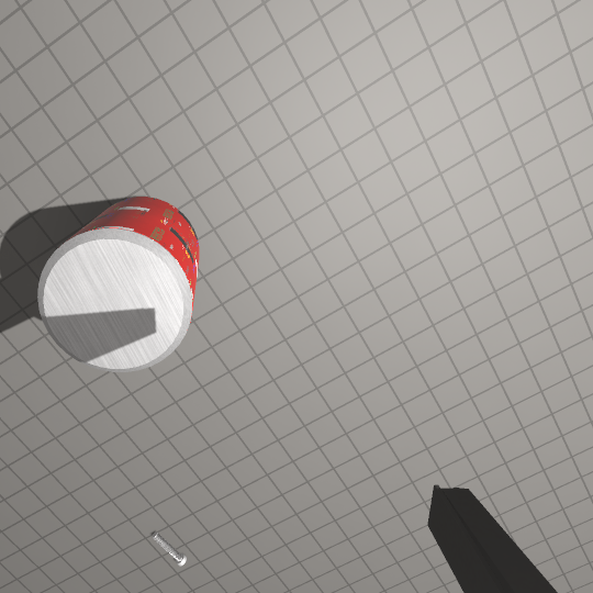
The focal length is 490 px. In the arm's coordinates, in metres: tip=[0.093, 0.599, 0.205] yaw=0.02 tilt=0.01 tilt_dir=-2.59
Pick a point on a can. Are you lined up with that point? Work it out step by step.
Can: pixel (122, 287)
Going straight down, the gripper lands at: (203, 232)
Error right in the picture ~ -0.034 m
Error up in the picture ~ -0.001 m
Picture right, in the arm's axes = (cos(yaw), sin(yaw)) = (cos(0.02), sin(0.02)) = (1.000, 0.020)
Picture up, in the arm's axes = (-sin(yaw), cos(yaw)) = (-0.020, 1.000)
Move = error right * picture right + error up * picture up = -0.034 * (1.000, 0.020) + (-0.001) * (-0.020, 1.000) = (-0.034, -0.002) m
Goal = tip + move = (0.093, 0.599) + (-0.034, -0.002) = (0.059, 0.597) m
Length of the move = sqrt((-0.034)**2 + (-0.002)**2) = 0.034 m
Lined up (within 0.02 m)? 0.034 >= 0.02, so no
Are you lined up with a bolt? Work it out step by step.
Bolt: pixel (170, 549)
Going straight down, the gripper lands at: (203, 232)
Error right in the picture ~ -0.035 m
Error up in the picture ~ -0.272 m
Picture right, in the arm's axes = (cos(yaw), sin(yaw)) = (cos(0.02), sin(0.02)) = (1.000, 0.020)
Picture up, in the arm's axes = (-sin(yaw), cos(yaw)) = (-0.020, 1.000)
Move = error right * picture right + error up * picture up = -0.035 * (1.000, 0.020) + (-0.272) * (-0.020, 1.000) = (-0.030, -0.273) m
Goal = tip + move = (0.093, 0.599) + (-0.030, -0.273) = (0.063, 0.326) m
Length of the move = sqrt((-0.030)**2 + (-0.273)**2) = 0.275 m
Lined up (within 0.02 m)? 0.275 >= 0.02, so no
